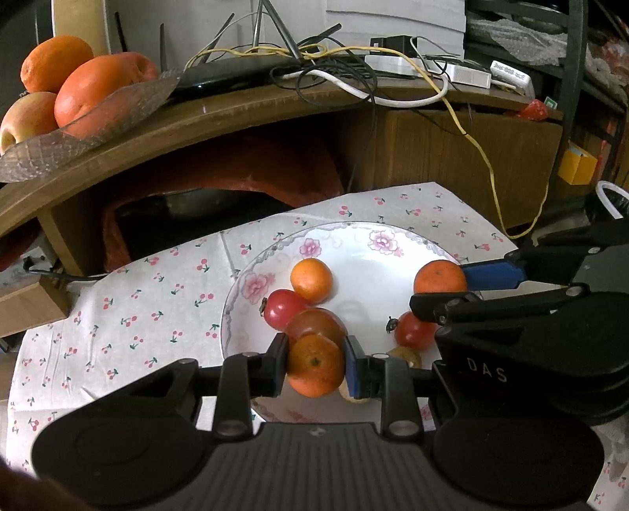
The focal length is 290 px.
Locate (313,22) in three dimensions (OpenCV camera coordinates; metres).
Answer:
(-0.007, -0.522, 0.448)

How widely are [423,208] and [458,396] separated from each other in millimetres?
282

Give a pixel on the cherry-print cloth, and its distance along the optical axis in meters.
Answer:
[130,315], 0.234 meters

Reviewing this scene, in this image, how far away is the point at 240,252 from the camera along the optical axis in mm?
281

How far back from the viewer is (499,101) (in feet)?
1.08

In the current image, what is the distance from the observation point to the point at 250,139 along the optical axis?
0.36 meters

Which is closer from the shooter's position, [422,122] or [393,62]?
[422,122]

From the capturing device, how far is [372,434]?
0.185 feet

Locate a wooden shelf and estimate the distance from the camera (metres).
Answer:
(244, 114), 0.229 metres

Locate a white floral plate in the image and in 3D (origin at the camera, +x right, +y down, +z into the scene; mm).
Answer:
[366,252], at (42, -17, 248)

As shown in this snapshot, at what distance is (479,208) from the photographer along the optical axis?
434 mm

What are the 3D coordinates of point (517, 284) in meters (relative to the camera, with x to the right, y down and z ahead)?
(0.115, 0.007, 0.140)

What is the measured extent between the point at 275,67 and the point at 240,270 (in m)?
0.27

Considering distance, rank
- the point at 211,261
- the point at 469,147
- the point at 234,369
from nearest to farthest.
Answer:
the point at 234,369
the point at 211,261
the point at 469,147

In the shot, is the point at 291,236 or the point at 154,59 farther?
the point at 154,59

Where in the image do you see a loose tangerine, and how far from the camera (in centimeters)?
(311, 280), 21.1 centimeters

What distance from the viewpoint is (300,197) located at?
0.37 metres

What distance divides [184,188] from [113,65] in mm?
173

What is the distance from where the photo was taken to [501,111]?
1.144 feet

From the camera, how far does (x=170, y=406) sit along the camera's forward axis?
6.3 centimetres

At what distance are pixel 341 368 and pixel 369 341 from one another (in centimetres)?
7.0
